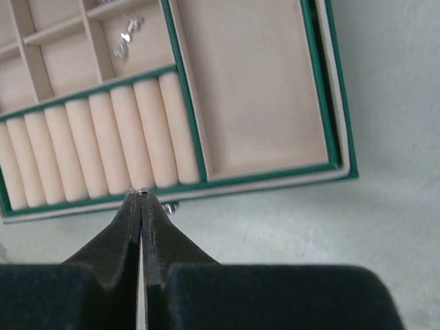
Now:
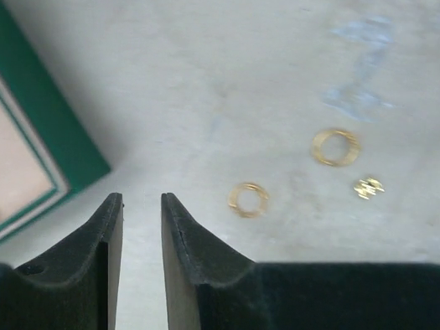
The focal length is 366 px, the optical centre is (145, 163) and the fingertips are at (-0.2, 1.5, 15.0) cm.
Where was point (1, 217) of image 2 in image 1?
[231, 171]
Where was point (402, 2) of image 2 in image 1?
out of view
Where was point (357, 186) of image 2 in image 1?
out of view
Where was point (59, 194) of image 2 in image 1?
[335, 172]
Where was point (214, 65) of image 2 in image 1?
out of view
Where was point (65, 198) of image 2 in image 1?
[341, 178]
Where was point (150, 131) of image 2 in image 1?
[413, 130]
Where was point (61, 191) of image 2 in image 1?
[343, 170]
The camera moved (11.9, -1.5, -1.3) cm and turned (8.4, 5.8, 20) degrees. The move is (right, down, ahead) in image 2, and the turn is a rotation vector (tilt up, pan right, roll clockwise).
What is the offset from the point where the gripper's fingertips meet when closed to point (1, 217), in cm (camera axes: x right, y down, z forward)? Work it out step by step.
In image 1: (231, 171)
Lens distortion: small
With the camera's turn undone = (231, 171) rotated by (-8.4, -5.8, -20) degrees = (201, 200)
Disparity in x = 201 − 1 = 200 px
Pixels from centre = 201 − 145 = 56 px
Depth = (focal length × move right − pixels from centre × move ahead) ÷ disparity = (366 × 11.9 − 56 × (-1.3)) ÷ 200 = (4355.4 − (-72.8)) ÷ 200 = 4428.2 ÷ 200 = 22.1 cm
Right of the camera = (x − centre x) × depth ÷ focal length = (1 − 145) × 22.1 ÷ 366 = -8.7 cm
Down from the camera = (y − centre y) × depth ÷ focal length = (217 − 163) × 22.1 ÷ 366 = 3.3 cm
From the fingertips = (right, down, depth) − fingertips = (-8.7, 3.3, 22.1) − (-0.2, 1.5, 15.0) = (-8.5, 1.8, 7.1) cm
If I closed now, would that point be between the fingertips? no
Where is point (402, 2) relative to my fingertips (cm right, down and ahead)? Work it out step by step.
In image 1: out of view, so can't triangulate
Depth by eye ≈ 19.8 cm
Right of the camera ≈ 14.2 cm
Down from the camera ≈ -8.9 cm
From the fingertips = (right, down, depth) − fingertips = (14.2, -8.9, 19.8) − (-0.2, 1.5, 15.0) = (14.4, -10.4, 4.8) cm
If I closed now, would that point be between the fingertips? no
